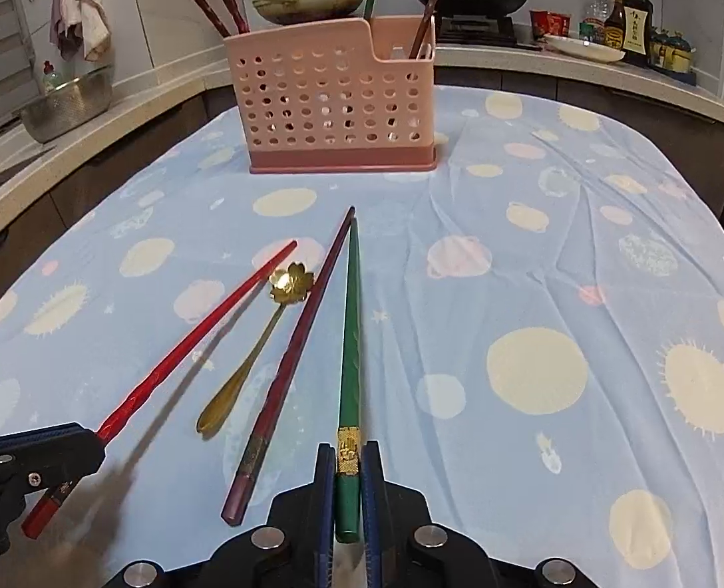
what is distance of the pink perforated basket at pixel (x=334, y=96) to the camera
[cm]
33.1 centimetres.
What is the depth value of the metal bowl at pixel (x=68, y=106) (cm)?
67.0 centimetres.
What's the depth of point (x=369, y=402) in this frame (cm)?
17.9 centimetres.
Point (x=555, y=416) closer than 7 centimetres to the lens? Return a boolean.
False
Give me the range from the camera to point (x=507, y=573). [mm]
65 millimetres.
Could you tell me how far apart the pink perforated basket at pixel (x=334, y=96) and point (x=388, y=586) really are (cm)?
35.4 centimetres.
